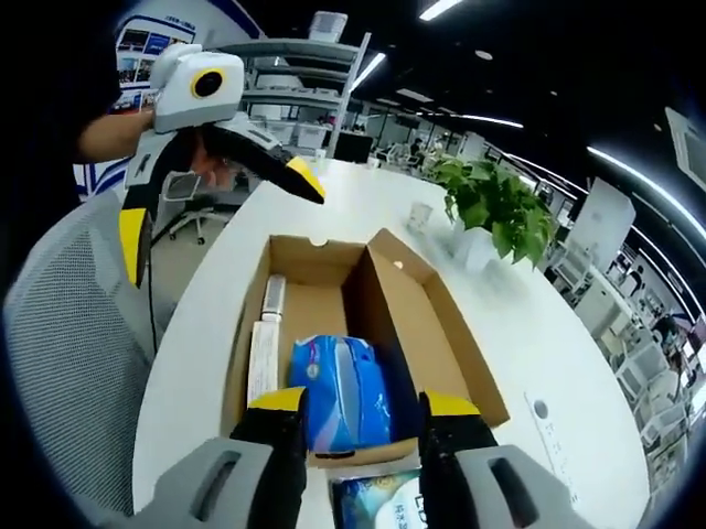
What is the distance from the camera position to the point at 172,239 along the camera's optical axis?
1.498m

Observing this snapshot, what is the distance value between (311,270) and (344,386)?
0.719 feet

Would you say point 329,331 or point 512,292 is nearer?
point 329,331

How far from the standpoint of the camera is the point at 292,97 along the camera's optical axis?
1.658m

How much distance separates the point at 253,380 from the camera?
0.576ft

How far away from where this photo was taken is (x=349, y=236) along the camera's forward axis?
22.31 inches

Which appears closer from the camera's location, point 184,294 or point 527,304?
point 184,294

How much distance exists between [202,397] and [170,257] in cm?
179.8

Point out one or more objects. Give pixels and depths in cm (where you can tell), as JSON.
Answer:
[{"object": "brown cardboard shoe box", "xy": [316, 281], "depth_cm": 38.8}, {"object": "grey mesh chair", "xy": [66, 364]}, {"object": "small clear cup", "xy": [419, 215]}, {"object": "potted plant", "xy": [496, 209], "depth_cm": 47.3}, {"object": "blue soft pack", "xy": [344, 397], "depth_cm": 19.0}]

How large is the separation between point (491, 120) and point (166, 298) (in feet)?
20.964

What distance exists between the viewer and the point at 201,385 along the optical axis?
0.204 metres

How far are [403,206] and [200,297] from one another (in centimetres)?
79.8

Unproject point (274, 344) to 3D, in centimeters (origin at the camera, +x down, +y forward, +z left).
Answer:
(6.0, 21.3, 8.9)

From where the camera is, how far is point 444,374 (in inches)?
10.19

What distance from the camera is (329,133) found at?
197.9cm

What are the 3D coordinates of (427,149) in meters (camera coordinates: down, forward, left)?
(-3.689, 5.455, -1.729)

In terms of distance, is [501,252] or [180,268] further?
[180,268]

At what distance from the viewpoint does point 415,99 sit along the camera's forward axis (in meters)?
4.600
